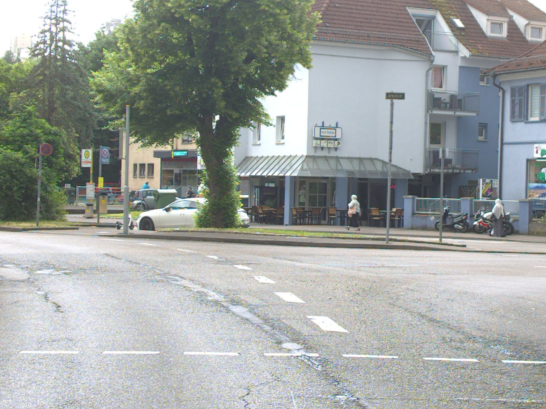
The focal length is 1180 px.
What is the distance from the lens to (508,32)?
62284mm

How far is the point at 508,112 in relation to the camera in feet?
201

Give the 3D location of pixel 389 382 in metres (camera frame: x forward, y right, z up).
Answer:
(9.21, 0.91, -1.38)

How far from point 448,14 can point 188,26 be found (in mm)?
28610

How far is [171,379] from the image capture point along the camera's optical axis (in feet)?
30.1

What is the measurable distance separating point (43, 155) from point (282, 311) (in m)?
31.5

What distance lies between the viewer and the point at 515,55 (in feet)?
198

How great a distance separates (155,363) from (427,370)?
2302mm

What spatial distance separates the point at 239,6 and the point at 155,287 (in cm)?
2027

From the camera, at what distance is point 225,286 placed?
17637 mm

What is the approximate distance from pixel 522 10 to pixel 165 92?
106 ft

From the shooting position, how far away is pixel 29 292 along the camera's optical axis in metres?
16.4

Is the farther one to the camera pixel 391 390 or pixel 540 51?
pixel 540 51

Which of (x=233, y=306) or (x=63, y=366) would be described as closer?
(x=63, y=366)

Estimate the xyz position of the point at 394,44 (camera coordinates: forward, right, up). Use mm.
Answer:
(57371, 5908, 7707)

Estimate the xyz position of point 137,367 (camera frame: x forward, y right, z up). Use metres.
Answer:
(9.81, -1.12, -1.34)

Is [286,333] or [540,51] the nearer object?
[286,333]

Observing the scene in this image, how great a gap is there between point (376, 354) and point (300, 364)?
39.5 inches

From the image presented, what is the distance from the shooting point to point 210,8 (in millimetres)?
36902

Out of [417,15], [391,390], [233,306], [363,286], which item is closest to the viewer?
[391,390]

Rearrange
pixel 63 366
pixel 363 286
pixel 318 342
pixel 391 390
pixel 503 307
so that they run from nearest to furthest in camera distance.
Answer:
1. pixel 391 390
2. pixel 63 366
3. pixel 318 342
4. pixel 503 307
5. pixel 363 286

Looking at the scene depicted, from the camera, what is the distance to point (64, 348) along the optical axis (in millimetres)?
10956

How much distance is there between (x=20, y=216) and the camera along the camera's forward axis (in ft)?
144
